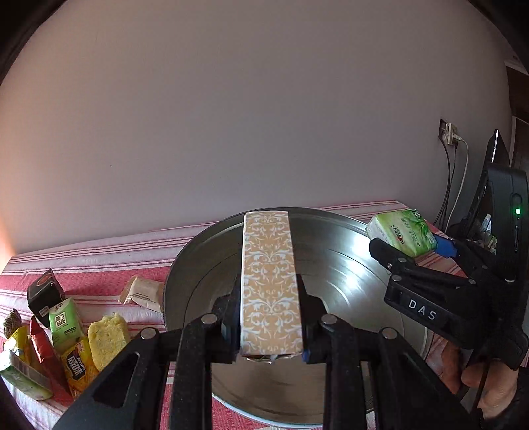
### Were the coarse woven striped cloth at (145, 257) exchanged with an item placed at the very middle of the picture, in which direction, right or left, would the coarse woven striped cloth at (145, 257) be carried? Answer in JSON.
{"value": "right"}

### After turning this image 90 degrees to the left, is the coarse woven striped cloth at (145, 257) in the top or bottom half? Answer in JSON.
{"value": "bottom"}

